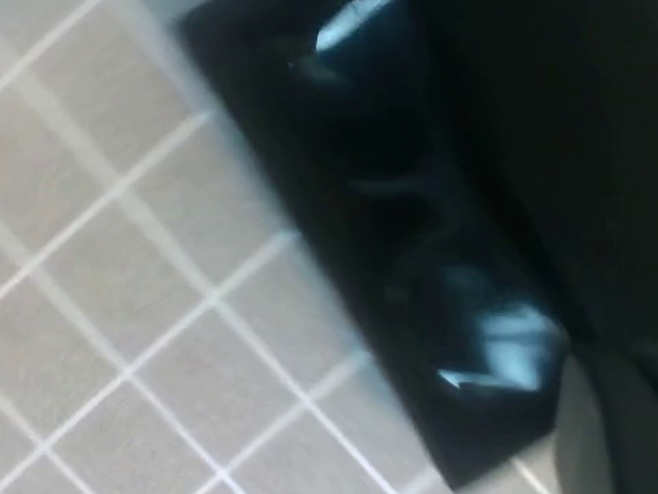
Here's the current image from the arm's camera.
Operator: For this image, determine the depth of the surface at (653, 208).
Robot: 23.7 centimetres
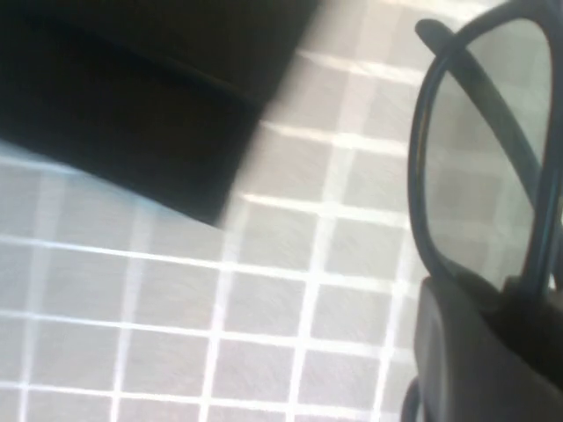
Operator: For this image, determine the depth of the case at (133, 98).
Robot: 24.5 centimetres
